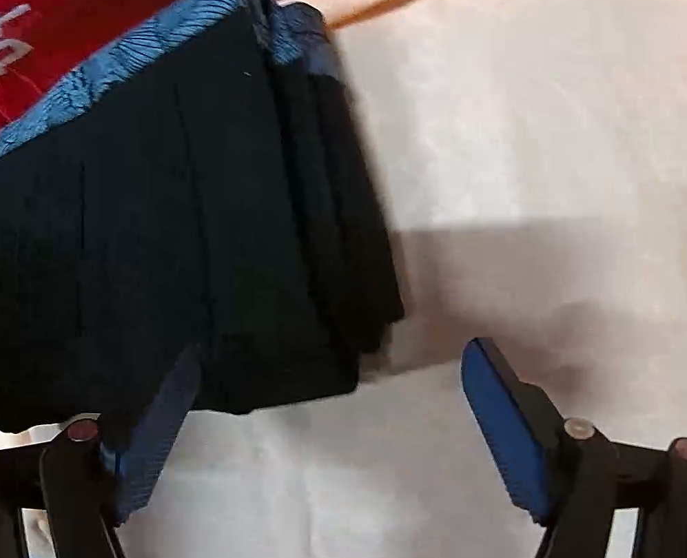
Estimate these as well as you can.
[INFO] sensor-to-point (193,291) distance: 15.4 cm
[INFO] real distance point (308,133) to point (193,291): 7.5 cm
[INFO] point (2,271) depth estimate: 17.8 cm
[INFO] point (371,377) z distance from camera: 19.5 cm
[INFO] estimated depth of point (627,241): 16.5 cm
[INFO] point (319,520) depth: 19.4 cm
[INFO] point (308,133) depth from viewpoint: 15.6 cm
